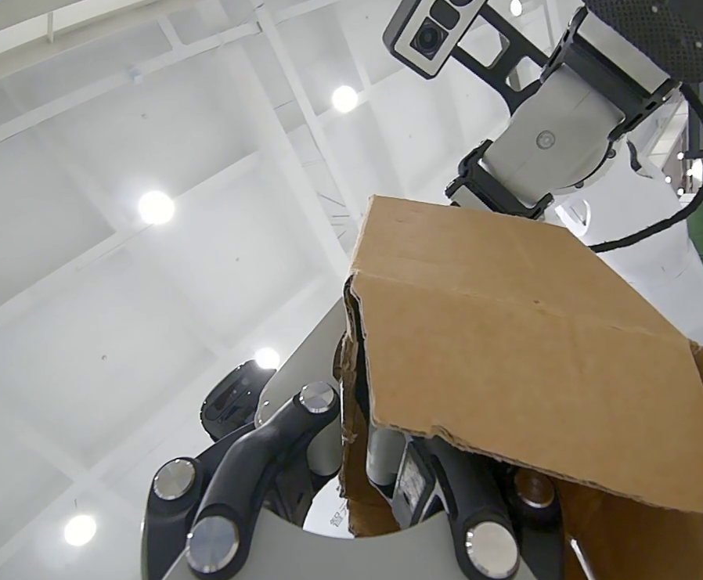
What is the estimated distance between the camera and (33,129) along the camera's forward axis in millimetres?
3062

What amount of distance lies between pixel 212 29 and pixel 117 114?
1.09m

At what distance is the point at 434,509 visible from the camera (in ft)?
0.23

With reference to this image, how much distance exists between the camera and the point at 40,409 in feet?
11.44

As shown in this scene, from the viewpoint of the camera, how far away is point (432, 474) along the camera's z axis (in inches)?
2.81

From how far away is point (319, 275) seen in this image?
391.2 cm

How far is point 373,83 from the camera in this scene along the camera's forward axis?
3.69m

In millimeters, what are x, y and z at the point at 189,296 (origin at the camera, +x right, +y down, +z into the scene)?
(-1554, 85, 3539)

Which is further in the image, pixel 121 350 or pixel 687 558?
pixel 121 350

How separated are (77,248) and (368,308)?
408.4 cm

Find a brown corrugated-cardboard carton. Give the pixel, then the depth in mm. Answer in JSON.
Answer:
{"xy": [517, 339], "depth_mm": 76}

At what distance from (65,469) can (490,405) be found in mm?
4917

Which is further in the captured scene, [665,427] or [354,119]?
[354,119]

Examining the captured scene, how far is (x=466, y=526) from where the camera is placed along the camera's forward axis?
59 mm

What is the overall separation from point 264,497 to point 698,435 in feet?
0.27

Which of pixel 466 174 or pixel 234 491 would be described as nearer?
pixel 234 491

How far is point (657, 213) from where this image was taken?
29.2 cm

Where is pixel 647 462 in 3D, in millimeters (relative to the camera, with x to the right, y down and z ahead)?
(50, 30, 60)
